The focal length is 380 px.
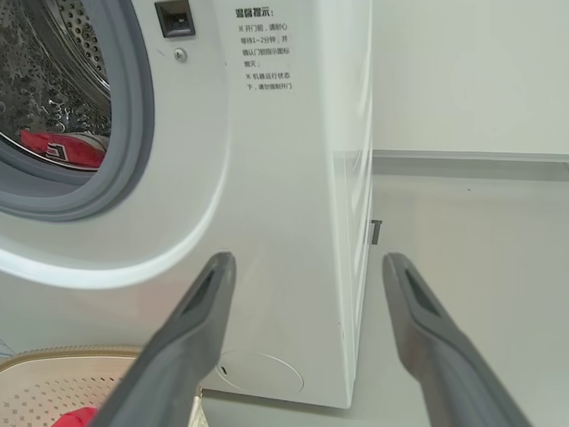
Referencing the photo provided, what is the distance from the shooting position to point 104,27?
235 mm

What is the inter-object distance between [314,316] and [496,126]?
25.28 inches

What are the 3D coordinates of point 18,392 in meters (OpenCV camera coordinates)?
(-0.311, 0.209, 0.430)

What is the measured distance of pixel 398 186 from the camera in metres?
0.858

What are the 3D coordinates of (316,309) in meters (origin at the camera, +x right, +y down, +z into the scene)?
(0.029, 0.085, 0.334)

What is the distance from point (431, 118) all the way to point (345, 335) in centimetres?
58.2

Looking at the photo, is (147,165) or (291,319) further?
(291,319)

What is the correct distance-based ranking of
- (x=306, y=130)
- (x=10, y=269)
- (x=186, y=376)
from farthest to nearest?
(x=10, y=269), (x=306, y=130), (x=186, y=376)

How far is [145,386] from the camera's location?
0.209 feet

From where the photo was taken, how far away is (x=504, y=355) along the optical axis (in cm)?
49.5

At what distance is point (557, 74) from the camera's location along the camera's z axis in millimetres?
674

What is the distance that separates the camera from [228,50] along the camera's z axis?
213mm

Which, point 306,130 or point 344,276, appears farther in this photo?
point 344,276

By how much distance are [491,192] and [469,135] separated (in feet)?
0.430

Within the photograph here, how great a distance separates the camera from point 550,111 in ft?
2.348

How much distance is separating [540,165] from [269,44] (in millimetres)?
881

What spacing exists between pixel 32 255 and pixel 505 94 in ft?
2.655

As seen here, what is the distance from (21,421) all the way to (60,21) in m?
0.572

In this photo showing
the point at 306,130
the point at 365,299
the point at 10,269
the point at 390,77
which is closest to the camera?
the point at 306,130

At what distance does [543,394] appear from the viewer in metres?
0.447

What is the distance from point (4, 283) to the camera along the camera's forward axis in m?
0.420

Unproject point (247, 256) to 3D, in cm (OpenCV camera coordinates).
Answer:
(-3.0, 3.6, 31.2)

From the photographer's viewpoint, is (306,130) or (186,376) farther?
(306,130)
